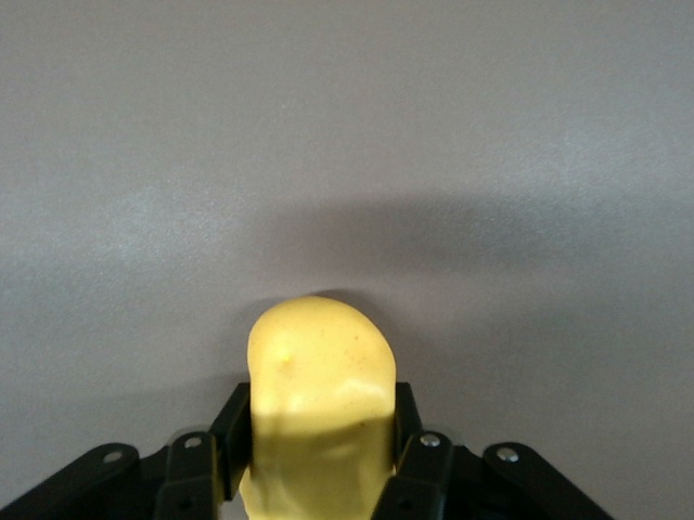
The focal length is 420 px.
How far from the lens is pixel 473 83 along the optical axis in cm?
16.1

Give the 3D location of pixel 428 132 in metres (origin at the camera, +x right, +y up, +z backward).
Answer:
(0.030, 0.051, -0.161)

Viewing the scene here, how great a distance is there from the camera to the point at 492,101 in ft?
0.530

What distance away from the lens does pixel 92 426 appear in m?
0.162

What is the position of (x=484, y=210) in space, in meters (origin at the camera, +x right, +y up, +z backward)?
(0.052, 0.021, -0.164)

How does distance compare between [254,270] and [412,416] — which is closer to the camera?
[412,416]

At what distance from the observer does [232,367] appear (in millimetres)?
163

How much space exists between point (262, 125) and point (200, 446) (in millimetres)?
111

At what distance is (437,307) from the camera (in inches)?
6.50

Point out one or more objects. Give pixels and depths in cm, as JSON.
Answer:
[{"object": "potato", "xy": [318, 406], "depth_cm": 12.9}]

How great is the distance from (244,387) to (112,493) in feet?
0.191

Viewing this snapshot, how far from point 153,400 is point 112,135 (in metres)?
0.102

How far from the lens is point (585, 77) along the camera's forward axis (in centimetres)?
16.3

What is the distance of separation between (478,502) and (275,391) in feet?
0.212

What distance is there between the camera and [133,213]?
157 millimetres

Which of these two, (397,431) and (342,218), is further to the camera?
(342,218)

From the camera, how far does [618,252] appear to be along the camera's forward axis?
167 millimetres

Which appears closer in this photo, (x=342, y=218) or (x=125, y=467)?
(x=125, y=467)
